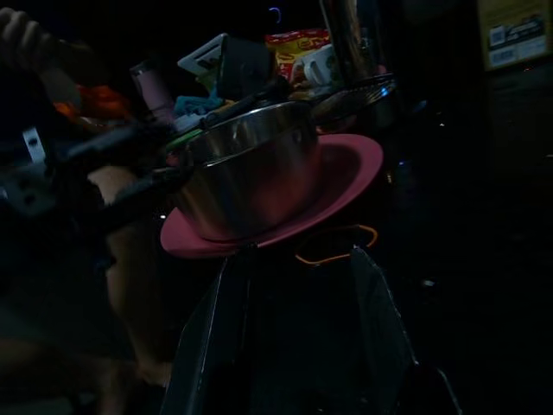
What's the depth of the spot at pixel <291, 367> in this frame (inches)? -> 6.6
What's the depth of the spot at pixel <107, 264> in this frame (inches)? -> 8.9
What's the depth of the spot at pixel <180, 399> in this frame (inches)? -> 2.4
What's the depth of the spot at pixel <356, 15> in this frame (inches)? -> 17.0
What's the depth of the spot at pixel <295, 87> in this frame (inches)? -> 26.1
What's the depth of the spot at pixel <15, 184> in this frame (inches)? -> 7.7
